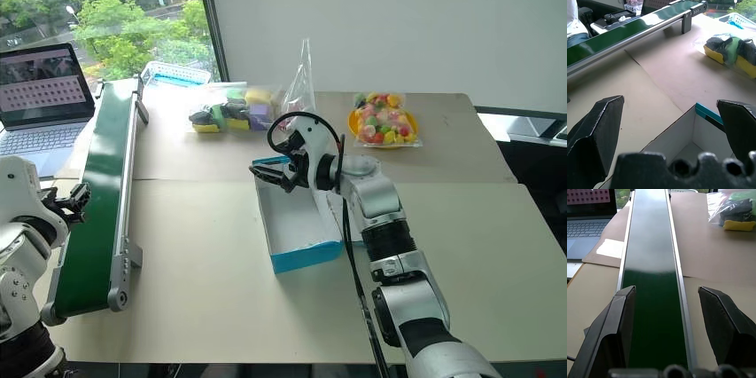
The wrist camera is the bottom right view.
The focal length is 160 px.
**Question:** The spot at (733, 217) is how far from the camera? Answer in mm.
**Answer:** 381 mm.

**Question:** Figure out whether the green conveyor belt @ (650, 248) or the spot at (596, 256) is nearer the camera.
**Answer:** The green conveyor belt @ (650, 248).

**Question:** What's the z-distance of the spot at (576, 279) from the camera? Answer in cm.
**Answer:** 31.5 cm.

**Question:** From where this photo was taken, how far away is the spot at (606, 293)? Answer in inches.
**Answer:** 11.3 in.

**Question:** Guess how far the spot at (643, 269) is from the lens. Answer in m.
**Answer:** 0.234 m.

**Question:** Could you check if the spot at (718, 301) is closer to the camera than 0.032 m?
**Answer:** No.

